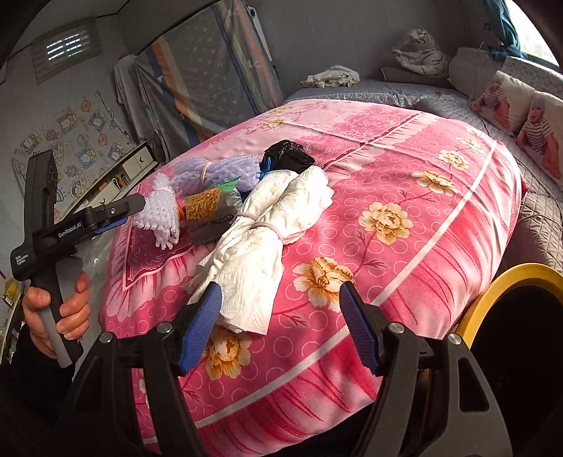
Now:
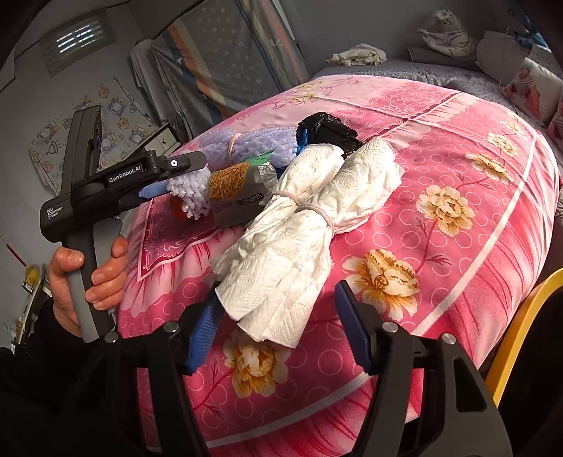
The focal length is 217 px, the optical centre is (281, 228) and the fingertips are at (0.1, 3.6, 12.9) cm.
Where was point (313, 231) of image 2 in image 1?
[270, 244]
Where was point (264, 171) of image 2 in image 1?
[230, 196]
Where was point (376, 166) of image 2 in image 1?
[312, 190]
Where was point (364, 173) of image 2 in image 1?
[304, 196]
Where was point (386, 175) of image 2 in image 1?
[320, 197]
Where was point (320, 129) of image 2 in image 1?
[283, 156]
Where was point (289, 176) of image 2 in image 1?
[251, 199]
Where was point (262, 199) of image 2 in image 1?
[232, 219]
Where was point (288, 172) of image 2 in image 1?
[250, 196]
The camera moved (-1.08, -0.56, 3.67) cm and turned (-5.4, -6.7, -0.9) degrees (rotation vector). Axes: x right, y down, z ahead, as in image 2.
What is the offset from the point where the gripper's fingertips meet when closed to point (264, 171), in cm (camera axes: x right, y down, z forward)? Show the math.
Same point in image 1: (230, 196)
Lens distortion: small
With the camera's turn undone = (230, 196) rotated by (5.4, 6.7, 0.9) degrees = (256, 175)
Parallax in x = 256 − 264 = -8 px, too small to triangulate
Estimated depth ≈ 17.0 cm
Right of the camera ≈ -1.3 cm
Down from the camera ≈ -4.7 cm
From the fingertips = (right, down, depth) − fingertips = (-1.3, -4.7, 17.0) − (0.1, 3.6, 12.9) = (-1.4, -8.3, 4.1) cm
Between the fingers? no
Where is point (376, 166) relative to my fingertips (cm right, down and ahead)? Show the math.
Same point in image 1: (312, 190)
Lens distortion: too large to triangulate
Estimated depth ≈ 13.0 cm
Right of the camera ≈ 6.3 cm
Down from the camera ≈ -4.2 cm
From the fingertips = (right, down, depth) − fingertips = (6.3, -4.2, 13.0) − (0.1, 3.6, 12.9) = (6.2, -7.8, 0.1) cm
Between the fingers? no
